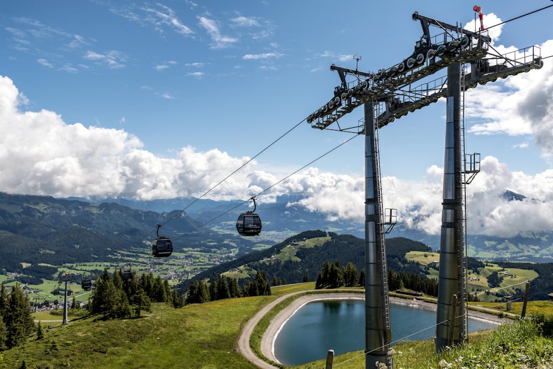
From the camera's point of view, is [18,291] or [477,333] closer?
[477,333]

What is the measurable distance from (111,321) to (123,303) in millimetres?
3960

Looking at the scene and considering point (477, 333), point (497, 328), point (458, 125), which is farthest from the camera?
point (477, 333)

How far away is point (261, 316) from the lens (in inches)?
3056

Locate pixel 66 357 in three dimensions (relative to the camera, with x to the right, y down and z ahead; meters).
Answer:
(-30.27, 24.89, 48.84)

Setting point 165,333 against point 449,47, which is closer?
point 449,47

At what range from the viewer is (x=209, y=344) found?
57.8 m

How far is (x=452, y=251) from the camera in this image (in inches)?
810

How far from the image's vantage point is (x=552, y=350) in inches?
502

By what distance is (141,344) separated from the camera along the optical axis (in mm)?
56562

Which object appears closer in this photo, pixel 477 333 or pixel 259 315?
pixel 477 333

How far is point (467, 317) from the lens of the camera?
20234 mm

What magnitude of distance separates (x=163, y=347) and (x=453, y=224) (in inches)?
2061

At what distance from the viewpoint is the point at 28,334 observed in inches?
2726

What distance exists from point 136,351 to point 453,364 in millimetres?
54896

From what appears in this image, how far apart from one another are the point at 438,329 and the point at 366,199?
930 cm

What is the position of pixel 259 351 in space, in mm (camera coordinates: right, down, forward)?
(-2808, 27805, 56375)

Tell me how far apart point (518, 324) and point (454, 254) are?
5.39 meters

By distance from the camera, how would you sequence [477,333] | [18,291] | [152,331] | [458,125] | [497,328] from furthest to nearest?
[18,291] > [152,331] > [477,333] > [458,125] > [497,328]

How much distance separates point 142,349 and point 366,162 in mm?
49927

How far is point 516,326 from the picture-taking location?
1552 centimetres

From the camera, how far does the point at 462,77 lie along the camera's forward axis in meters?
21.1

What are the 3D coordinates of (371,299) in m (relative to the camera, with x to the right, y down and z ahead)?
(6.70, 8.05, 23.80)
